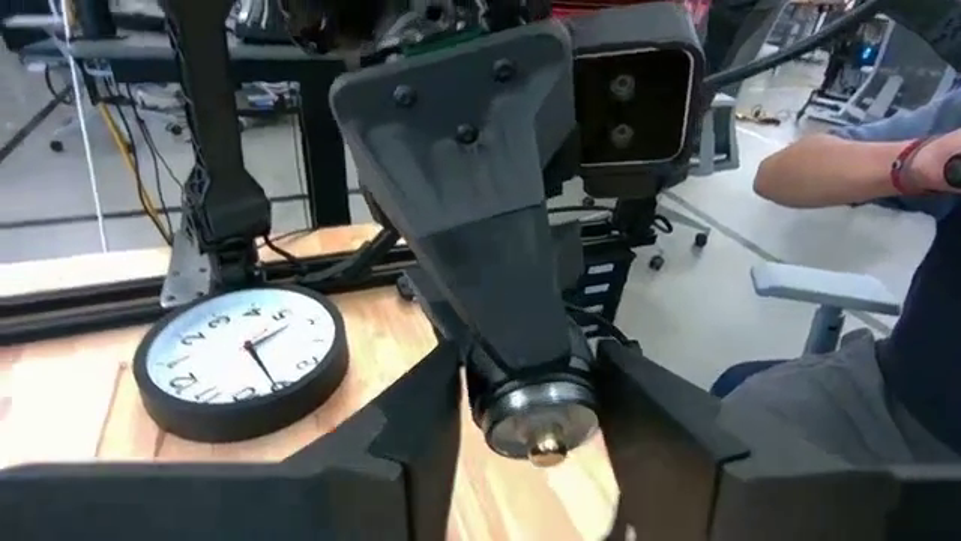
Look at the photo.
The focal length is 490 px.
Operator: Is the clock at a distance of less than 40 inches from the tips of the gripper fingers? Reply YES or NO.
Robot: YES
